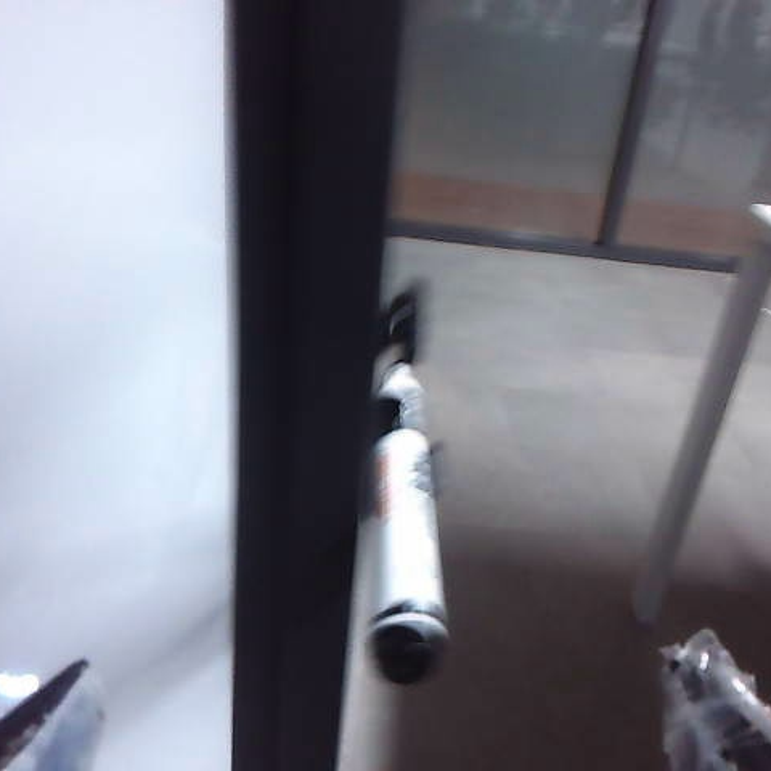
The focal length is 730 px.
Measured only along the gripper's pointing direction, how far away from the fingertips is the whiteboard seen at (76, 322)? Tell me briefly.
Looks like 0.097 m.

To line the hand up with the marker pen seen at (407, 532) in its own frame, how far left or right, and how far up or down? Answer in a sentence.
The alignment correction needed for the marker pen seen at (407, 532) in the gripper frame is 0.004 m left and 0.044 m down.

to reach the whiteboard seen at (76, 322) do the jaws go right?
No.

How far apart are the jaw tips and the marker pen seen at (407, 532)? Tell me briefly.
Around 0.084 m to the marker pen seen at (407, 532).

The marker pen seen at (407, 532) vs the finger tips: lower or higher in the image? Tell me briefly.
The marker pen seen at (407, 532) is higher in the image.

